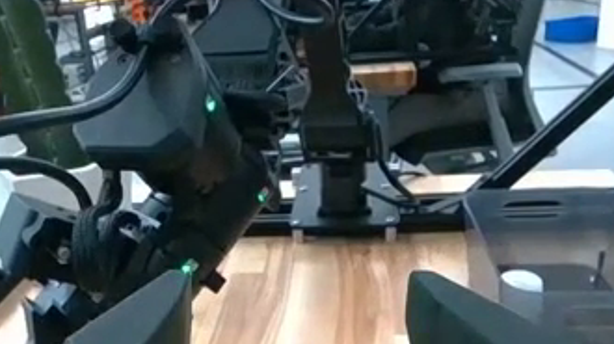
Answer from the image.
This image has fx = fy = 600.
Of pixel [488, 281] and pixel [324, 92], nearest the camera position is pixel [488, 281].
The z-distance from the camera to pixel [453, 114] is sixty-six inches.
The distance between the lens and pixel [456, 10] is sixty-three inches.
